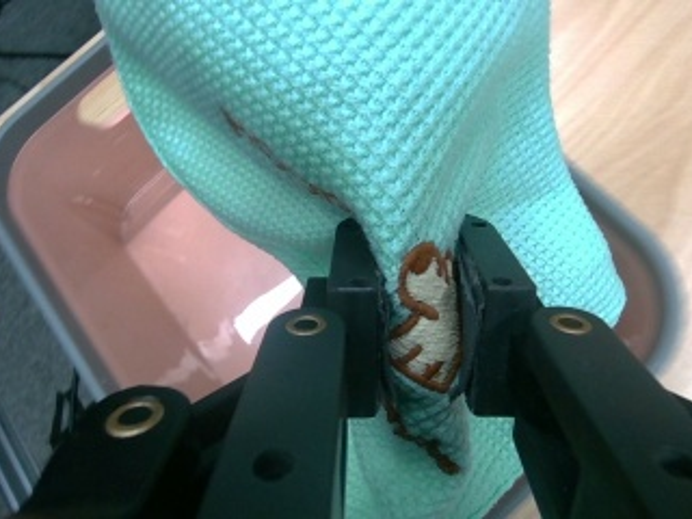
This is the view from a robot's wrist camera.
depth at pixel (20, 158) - 10.0 inches
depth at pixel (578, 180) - 6.8 inches
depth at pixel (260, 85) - 4.0 inches
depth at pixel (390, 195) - 3.4 inches
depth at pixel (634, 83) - 10.2 inches
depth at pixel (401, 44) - 3.3 inches
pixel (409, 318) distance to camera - 3.6 inches
